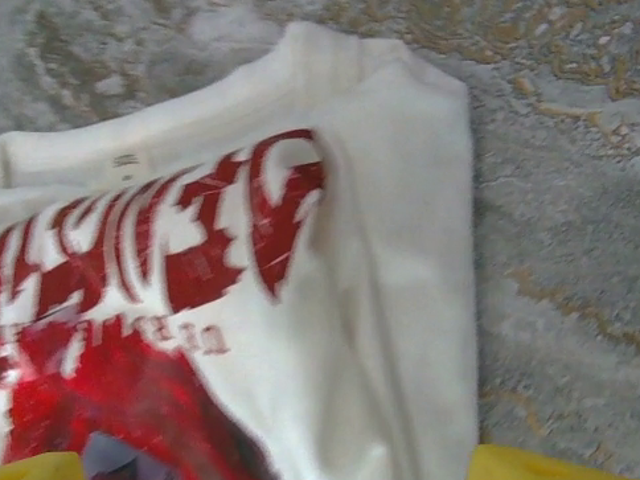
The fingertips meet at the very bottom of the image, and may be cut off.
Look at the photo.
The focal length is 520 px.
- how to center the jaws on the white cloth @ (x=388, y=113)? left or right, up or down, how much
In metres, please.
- Right by 0.03 metres; up by 0.05 metres.
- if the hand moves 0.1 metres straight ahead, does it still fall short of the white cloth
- No.
